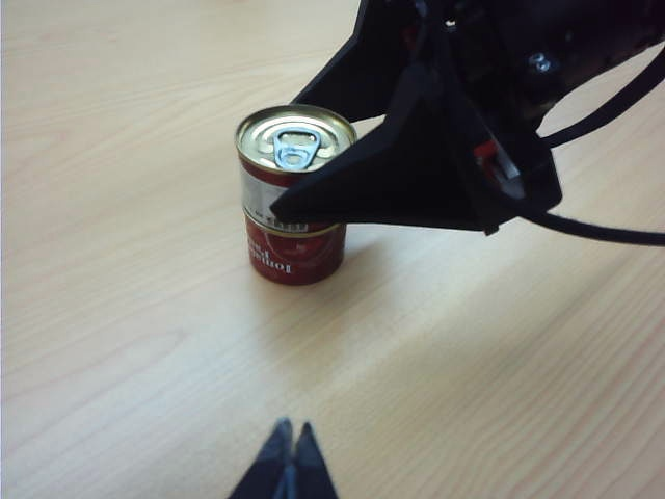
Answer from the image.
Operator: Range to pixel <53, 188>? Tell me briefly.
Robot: 293mm, roughly.
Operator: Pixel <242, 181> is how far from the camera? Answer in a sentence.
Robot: I'd estimate 212mm.
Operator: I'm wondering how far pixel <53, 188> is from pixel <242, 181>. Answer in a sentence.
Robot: I'd say 156mm.
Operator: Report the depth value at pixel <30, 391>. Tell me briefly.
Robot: 198mm from the camera.
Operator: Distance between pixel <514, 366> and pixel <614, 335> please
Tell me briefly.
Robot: Roughly 58mm in a straight line.
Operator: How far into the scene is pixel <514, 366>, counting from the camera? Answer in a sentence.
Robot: It's 219mm away.
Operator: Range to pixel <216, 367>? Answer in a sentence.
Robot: I'd estimate 210mm.
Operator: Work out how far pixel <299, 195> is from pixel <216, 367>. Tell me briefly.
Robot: Close to 86mm.
